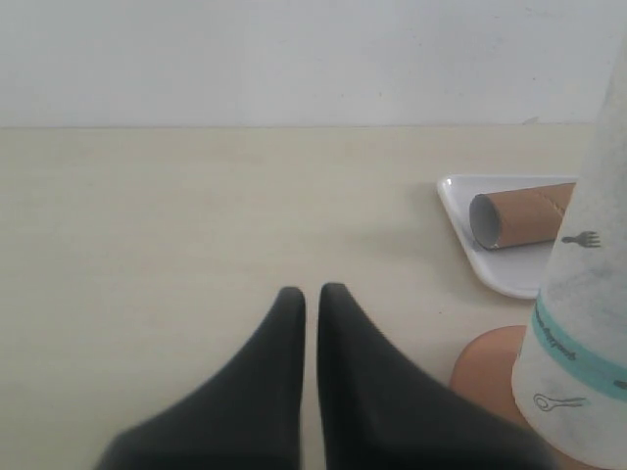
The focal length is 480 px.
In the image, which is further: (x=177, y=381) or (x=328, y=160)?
(x=328, y=160)

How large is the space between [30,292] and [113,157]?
253mm

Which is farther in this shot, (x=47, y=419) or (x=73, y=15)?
(x=73, y=15)

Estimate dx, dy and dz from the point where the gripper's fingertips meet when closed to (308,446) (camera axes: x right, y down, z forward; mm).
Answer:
(-4, 108, 172)

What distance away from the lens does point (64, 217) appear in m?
0.492

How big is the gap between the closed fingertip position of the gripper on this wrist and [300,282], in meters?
0.293

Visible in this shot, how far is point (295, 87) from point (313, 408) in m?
0.464

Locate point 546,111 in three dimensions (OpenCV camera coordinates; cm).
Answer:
(33.6, -14.6, 69.7)

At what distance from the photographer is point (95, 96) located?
26.26 inches

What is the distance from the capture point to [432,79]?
0.666 meters

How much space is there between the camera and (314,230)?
0.476 m

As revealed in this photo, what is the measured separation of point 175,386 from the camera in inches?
12.72

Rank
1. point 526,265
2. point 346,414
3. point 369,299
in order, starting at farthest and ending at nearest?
point 526,265, point 369,299, point 346,414

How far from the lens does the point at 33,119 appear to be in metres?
0.685

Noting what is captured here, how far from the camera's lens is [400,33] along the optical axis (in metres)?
0.629

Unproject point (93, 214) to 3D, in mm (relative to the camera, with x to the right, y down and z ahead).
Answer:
(-224, 2, 498)

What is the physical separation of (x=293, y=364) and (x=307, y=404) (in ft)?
0.845

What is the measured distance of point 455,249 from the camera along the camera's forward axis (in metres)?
0.452

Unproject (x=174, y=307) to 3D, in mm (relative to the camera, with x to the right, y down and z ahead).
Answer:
(-109, 75, 385)

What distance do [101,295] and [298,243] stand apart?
17.4cm

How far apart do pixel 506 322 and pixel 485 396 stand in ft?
0.290

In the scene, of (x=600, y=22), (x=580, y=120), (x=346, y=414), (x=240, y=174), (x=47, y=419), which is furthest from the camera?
(x=580, y=120)

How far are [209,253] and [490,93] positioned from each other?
464 mm

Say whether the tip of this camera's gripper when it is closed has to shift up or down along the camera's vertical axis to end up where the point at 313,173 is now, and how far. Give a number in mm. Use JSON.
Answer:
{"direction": "up", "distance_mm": 79}

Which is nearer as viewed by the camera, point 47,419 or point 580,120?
point 47,419

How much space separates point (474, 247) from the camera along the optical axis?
44.3cm

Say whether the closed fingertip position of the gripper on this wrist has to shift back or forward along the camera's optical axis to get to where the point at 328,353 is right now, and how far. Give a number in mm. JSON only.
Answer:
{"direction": "back", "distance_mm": 23}
